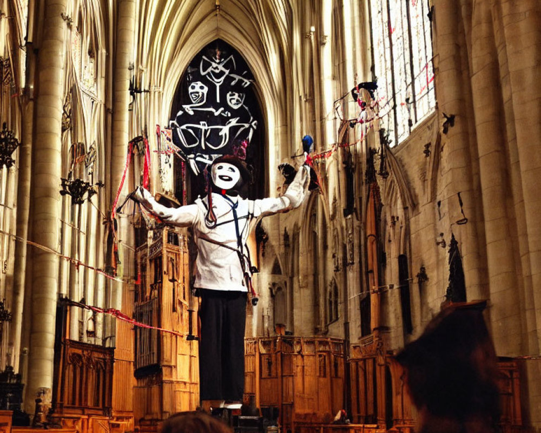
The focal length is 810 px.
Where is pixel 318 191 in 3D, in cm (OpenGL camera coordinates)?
(136, 71, -2289)

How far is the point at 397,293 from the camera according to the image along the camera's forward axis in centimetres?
1694

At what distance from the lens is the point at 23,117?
1568 centimetres

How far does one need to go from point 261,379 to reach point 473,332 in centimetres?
1814

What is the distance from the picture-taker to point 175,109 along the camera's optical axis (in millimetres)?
33625

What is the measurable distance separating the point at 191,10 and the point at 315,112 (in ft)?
34.7

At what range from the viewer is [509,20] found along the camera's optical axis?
34.0 feet

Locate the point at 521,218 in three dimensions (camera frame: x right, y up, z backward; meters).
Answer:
(3.19, -0.03, -10.25)

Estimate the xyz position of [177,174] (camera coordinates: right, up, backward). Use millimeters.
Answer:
(-3796, 1727, -32844)

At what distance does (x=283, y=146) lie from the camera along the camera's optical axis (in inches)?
1169

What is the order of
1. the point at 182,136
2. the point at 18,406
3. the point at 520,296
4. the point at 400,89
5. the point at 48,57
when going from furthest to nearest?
the point at 182,136, the point at 400,89, the point at 48,57, the point at 18,406, the point at 520,296

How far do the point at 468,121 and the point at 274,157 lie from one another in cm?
1830

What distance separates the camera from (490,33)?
36.8ft

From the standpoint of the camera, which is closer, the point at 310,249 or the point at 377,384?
the point at 377,384

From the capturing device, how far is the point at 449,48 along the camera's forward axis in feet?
40.0

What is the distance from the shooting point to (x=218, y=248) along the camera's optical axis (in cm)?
775

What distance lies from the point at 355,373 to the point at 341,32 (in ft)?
32.4

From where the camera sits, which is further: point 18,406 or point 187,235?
point 187,235

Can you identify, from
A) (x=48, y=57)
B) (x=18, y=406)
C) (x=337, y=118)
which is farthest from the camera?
(x=337, y=118)

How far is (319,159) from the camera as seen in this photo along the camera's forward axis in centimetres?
2348

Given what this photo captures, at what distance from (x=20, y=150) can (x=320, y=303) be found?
11.0 m

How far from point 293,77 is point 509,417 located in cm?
2097

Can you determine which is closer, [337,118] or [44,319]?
[44,319]
